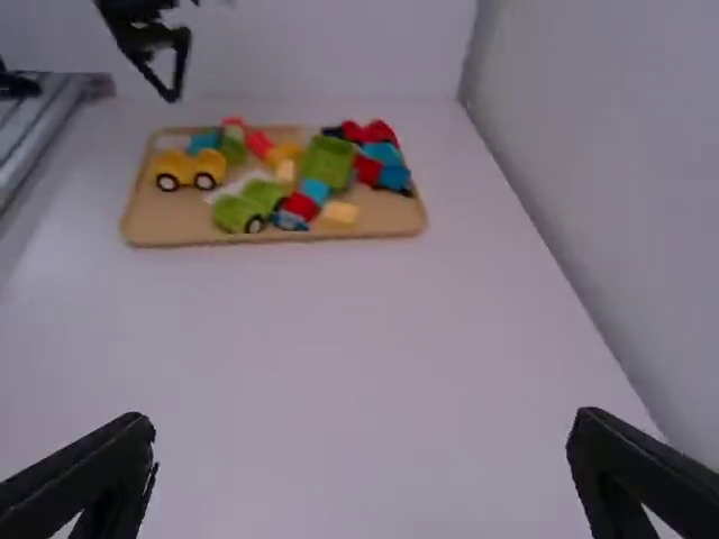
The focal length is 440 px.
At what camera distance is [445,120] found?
0.79 meters

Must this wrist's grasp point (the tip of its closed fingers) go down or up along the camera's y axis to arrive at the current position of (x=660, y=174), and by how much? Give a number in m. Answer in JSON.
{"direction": "up", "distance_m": 0.132}

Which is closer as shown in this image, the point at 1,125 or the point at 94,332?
the point at 94,332

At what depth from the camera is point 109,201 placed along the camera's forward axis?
1.858ft

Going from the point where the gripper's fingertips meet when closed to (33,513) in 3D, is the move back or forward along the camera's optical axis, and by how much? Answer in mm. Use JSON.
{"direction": "back", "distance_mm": 32}

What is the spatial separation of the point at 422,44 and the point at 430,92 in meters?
0.09

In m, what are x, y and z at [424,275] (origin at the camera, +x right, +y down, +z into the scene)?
(0.074, 0.001, 0.519)

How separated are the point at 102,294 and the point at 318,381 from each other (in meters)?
0.25

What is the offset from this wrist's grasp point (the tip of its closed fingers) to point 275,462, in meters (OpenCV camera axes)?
(-0.070, 0.119, 0.264)

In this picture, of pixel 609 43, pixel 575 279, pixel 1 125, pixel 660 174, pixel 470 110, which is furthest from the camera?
pixel 470 110

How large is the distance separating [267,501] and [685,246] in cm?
42.5

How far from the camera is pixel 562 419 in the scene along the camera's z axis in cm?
40.7

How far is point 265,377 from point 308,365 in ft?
0.14

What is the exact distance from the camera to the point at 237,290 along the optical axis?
48.2cm

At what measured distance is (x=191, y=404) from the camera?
38.7 centimetres

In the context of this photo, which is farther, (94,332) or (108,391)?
(94,332)

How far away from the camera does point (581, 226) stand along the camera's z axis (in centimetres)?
54.0

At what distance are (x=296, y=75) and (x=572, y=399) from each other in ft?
2.23

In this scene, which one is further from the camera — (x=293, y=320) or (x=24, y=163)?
(x=24, y=163)

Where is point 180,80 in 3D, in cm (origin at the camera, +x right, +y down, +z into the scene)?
(-18.6, -20.1, 45.1)

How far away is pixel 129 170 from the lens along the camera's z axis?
0.62 metres

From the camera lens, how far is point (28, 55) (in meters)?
0.70

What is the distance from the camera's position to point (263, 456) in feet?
1.19

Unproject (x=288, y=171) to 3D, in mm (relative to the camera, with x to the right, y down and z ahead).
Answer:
(-96, -137, 584)

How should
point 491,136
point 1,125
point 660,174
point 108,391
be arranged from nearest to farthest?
point 108,391 < point 660,174 < point 1,125 < point 491,136

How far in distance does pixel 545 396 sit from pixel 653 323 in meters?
0.14

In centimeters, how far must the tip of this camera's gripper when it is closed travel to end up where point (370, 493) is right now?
28.9
